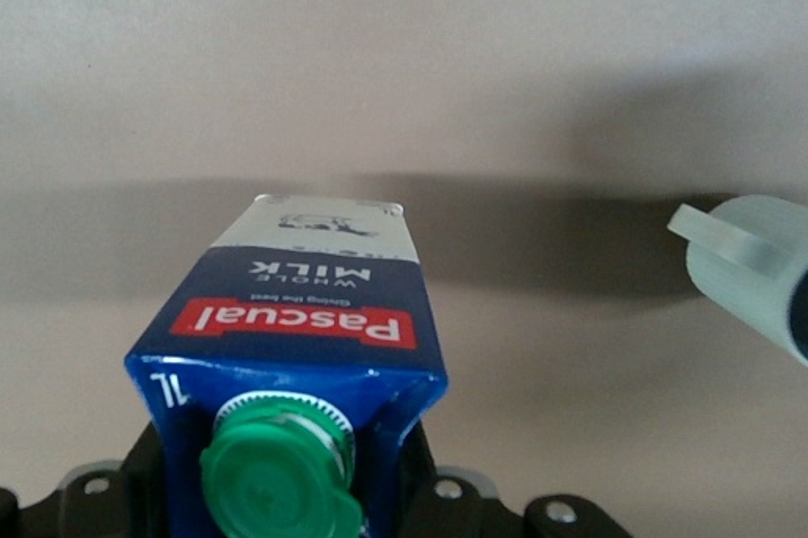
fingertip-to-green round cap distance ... 5 centimetres
